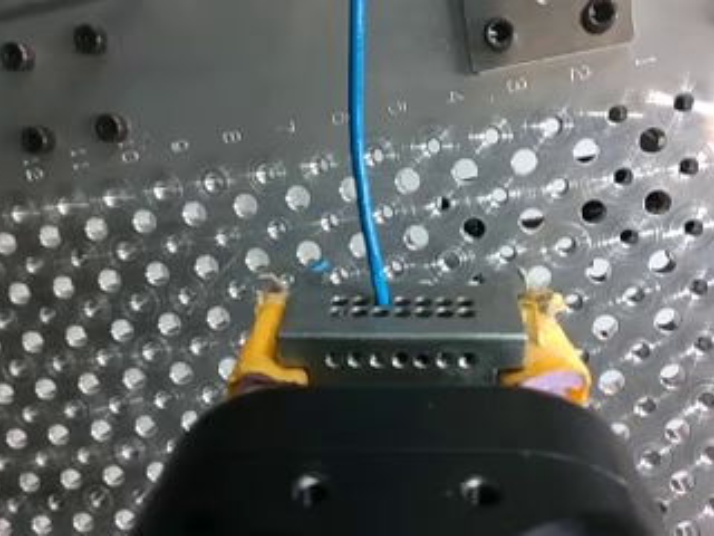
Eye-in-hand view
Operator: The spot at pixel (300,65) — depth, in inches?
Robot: 9.1
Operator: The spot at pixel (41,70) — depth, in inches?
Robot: 9.9
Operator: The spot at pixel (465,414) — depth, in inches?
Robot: 3.3
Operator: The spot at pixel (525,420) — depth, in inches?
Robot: 3.2
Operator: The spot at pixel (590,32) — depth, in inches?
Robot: 8.1
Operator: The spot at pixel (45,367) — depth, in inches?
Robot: 11.0
